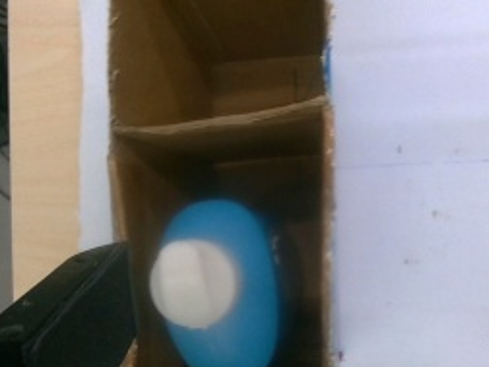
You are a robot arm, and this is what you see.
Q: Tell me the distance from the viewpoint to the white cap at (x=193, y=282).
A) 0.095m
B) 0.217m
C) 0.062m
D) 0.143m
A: D
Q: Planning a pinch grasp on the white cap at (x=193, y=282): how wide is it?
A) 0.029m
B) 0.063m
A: A
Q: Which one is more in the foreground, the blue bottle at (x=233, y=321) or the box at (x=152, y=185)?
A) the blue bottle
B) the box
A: A
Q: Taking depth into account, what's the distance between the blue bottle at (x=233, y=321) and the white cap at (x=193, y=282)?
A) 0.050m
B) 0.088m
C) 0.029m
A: C
